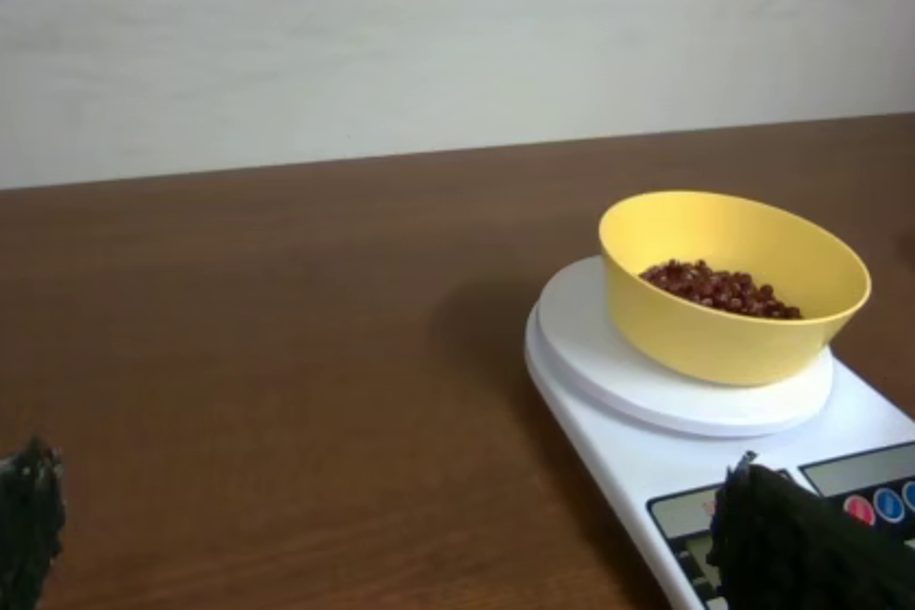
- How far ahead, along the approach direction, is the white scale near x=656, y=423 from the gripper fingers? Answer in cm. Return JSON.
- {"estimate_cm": 17}
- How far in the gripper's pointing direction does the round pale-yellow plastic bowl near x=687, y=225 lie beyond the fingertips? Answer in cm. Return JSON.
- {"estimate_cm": 28}
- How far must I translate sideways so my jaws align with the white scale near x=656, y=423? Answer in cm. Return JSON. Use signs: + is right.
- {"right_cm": 11}
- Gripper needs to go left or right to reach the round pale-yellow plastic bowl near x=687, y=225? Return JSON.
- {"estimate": "right"}
